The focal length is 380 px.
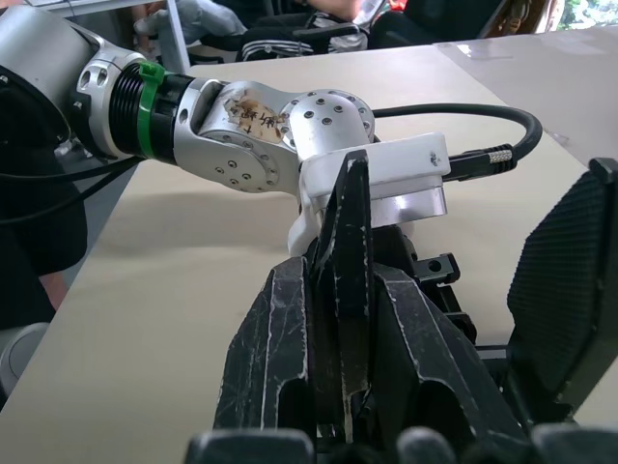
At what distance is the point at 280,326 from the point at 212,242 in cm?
19.5

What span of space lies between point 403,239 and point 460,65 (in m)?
0.430

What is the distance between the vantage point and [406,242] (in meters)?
0.146

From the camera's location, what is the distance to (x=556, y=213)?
79 mm

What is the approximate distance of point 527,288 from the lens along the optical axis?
0.092m

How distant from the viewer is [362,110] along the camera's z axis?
0.217 m

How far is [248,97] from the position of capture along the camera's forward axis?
0.217m

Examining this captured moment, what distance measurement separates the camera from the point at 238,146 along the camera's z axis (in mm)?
216

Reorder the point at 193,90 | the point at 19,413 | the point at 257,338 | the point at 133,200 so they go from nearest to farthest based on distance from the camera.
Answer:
the point at 257,338 → the point at 19,413 → the point at 193,90 → the point at 133,200

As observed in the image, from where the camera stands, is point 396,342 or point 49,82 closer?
point 396,342

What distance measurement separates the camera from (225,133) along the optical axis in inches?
8.32

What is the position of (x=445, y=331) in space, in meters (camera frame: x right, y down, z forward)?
(0.023, 0.017, 0.065)

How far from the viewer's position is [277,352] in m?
0.060

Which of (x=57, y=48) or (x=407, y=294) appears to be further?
(x=57, y=48)

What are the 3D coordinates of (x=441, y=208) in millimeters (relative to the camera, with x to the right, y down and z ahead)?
(42, -8, 122)

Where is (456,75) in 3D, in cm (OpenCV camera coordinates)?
(17.6, -18.8, 45.3)

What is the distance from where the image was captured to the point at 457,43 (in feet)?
1.808

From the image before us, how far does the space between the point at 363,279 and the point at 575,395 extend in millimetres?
58

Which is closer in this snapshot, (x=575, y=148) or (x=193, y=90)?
(x=193, y=90)

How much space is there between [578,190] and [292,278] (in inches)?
2.32

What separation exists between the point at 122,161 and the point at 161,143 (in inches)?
1.82

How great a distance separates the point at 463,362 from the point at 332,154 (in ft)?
0.257

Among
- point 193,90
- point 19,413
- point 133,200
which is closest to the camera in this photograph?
point 19,413
